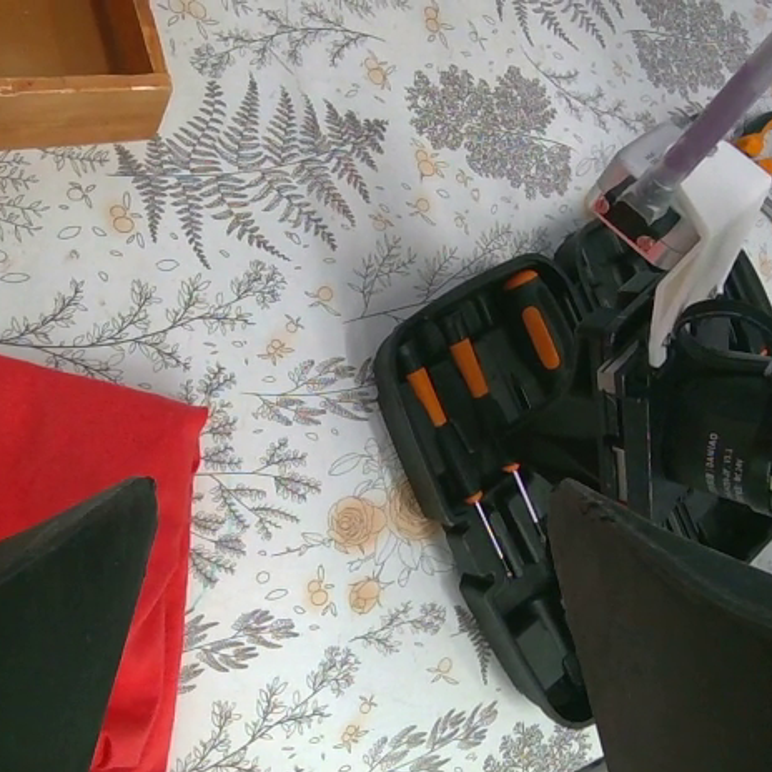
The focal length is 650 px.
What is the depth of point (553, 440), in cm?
32.6
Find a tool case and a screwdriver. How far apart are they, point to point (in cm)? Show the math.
Tool case: at (548, 415), depth ≈ 32.8 cm
Screwdriver: at (451, 448), depth ≈ 34.2 cm
Offset across the image ≈ 5.0 cm
Depth offset = 34.2 − 32.8 = 1.4 cm
Straight-line distance = √(offset across the image² + depth offset²) = √(5.0² + 1.4²) = 5.2 cm
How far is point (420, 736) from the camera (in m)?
0.347
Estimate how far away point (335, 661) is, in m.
0.329
